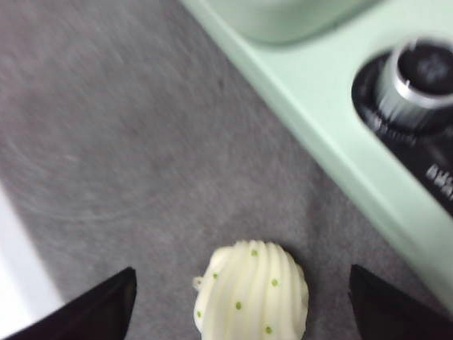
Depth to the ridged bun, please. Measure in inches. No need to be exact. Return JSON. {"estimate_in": 6}
